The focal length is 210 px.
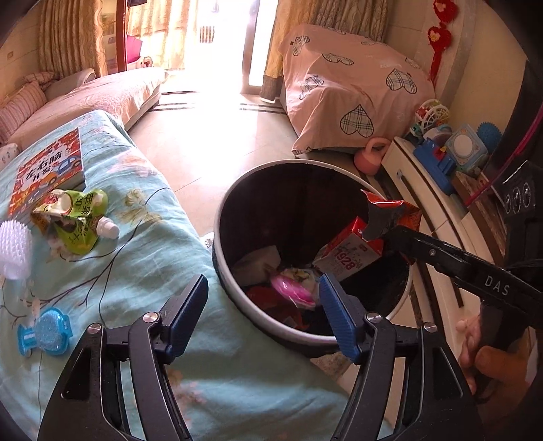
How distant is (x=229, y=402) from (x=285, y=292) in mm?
148

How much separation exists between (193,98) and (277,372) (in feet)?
6.949

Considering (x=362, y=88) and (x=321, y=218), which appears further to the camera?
(x=362, y=88)

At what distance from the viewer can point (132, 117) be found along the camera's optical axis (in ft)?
3.645

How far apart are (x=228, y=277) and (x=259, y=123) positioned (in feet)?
4.881

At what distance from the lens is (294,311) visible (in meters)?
0.221

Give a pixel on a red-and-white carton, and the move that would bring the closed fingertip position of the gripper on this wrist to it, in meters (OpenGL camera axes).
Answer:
(350, 252), offset (0.103, 0.000, -0.096)

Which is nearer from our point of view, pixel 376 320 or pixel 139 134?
pixel 376 320

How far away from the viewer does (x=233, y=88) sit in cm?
194.5

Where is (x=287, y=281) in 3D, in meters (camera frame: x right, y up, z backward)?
(0.033, -0.072, -0.251)

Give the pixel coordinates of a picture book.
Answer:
(48, 169)

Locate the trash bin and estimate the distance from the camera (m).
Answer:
(222, 261), 0.152 m

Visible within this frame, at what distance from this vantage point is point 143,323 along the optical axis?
0.068m

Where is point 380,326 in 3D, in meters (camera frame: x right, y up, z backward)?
(0.048, -0.041, -0.066)

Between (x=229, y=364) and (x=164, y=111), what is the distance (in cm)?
186.2

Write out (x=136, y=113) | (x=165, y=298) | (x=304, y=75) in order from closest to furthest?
(x=165, y=298) → (x=304, y=75) → (x=136, y=113)

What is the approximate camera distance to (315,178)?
25.4cm

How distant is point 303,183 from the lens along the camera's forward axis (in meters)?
0.257

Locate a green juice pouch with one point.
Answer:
(76, 220)

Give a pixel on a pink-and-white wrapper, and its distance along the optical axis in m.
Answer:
[295, 285], 0.249 m

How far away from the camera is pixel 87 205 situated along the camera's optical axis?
17.2cm

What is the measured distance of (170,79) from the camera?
6.822ft

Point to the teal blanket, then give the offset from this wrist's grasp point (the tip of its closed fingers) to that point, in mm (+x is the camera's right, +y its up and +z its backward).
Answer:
(143, 217), offset (-118, 41, -55)
